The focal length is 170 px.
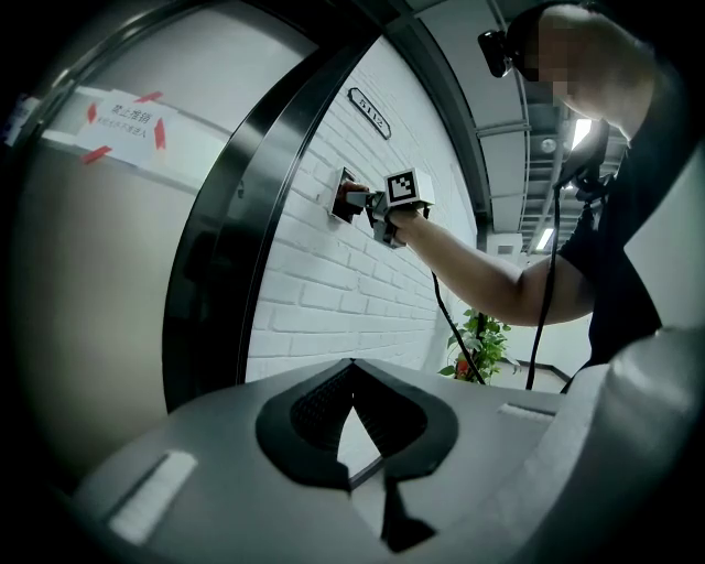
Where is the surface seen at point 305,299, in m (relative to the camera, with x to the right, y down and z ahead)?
(-0.118, 0.046, 0.399)

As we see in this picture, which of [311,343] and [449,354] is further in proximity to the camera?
[449,354]

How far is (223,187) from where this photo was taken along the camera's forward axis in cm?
21.6

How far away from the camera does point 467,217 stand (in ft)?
7.37

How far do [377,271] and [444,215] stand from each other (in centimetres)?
103.1

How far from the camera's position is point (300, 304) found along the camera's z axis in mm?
389

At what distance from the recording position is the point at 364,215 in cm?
52.8

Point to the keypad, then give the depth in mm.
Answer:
[342, 195], 398 mm

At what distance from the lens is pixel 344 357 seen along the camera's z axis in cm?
51.1

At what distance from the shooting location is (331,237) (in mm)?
440

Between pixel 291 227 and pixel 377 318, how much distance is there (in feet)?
1.46

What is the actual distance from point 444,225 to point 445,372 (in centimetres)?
125.0

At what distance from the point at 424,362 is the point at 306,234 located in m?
1.22

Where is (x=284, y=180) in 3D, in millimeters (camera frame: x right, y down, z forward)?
(-141, -205, 295)

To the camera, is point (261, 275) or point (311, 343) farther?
point (311, 343)

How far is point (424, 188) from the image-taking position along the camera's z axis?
280 millimetres

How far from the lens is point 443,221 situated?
3.906 ft

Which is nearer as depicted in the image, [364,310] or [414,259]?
[364,310]
